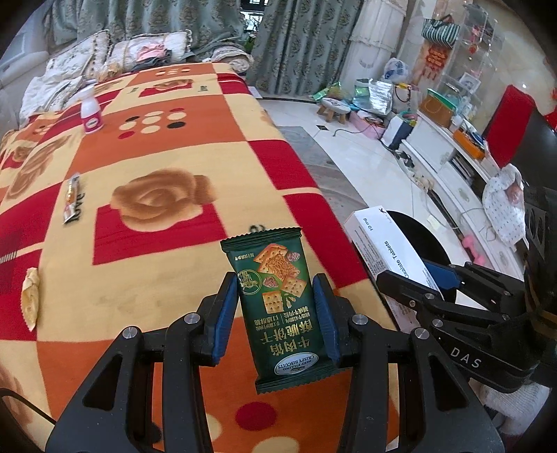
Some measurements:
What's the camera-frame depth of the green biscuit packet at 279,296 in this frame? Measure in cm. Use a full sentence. Along the camera's viewing axis, the green biscuit packet at 279,296 is 10.6 cm out.
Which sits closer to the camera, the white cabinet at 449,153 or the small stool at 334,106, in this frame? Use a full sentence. For the white cabinet at 449,153 versus the small stool at 334,106, closer to the camera is the white cabinet.
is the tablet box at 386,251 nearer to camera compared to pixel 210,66 yes
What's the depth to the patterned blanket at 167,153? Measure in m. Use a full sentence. The patterned blanket at 167,153 is at a depth of 0.300 m.
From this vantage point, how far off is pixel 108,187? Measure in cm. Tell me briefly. From the lens, pixel 108,187 is about 24.0 cm away.
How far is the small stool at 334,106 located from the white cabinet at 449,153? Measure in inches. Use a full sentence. The actual distance between the small stool at 334,106 and the white cabinet at 449,153 is close to 41.7 in.
